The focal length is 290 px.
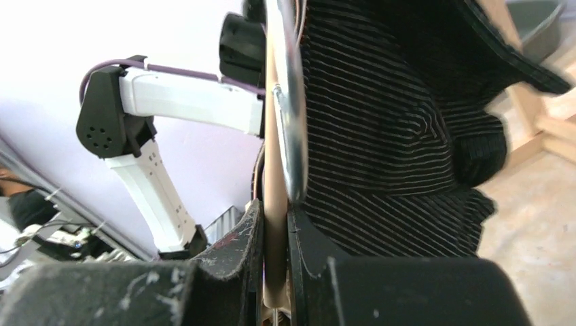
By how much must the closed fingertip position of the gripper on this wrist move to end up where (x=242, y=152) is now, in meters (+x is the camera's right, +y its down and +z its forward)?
(-0.126, -0.056, 0.693)

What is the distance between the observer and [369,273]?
34 millimetres

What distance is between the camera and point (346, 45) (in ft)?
0.509

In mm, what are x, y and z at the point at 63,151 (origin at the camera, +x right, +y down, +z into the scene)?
(-565, -33, 730)

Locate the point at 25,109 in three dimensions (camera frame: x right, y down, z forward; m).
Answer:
(-0.617, -0.130, 0.682)

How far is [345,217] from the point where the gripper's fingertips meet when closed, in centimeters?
3.9

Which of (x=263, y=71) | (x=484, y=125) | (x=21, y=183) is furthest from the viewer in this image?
(x=21, y=183)

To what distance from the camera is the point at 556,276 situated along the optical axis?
25.6cm

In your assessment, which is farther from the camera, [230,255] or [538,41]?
[538,41]

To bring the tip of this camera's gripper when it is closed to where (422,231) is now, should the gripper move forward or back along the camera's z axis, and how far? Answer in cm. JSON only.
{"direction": "forward", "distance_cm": 3.4}

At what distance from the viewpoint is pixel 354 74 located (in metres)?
0.158

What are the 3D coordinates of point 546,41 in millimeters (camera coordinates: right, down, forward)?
(389, -186, 437)

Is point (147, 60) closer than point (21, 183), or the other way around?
point (147, 60)

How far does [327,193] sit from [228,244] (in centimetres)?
8.0

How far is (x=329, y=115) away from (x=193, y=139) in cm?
70.5

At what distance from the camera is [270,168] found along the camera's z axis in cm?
11.9

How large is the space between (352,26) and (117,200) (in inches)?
32.93

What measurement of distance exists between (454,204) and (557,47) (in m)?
0.454

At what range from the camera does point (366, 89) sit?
0.162m

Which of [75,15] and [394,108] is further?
[75,15]

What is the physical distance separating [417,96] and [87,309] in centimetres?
17.9

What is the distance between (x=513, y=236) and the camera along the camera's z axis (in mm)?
303

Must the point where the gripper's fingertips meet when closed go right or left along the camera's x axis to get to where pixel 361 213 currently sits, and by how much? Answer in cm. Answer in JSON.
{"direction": "right", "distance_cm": 4.6}

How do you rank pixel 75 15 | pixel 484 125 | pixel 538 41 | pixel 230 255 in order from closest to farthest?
pixel 230 255 → pixel 484 125 → pixel 538 41 → pixel 75 15

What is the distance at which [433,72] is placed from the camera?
0.177m

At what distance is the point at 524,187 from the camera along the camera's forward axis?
1.088 feet

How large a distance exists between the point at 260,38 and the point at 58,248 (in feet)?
4.484
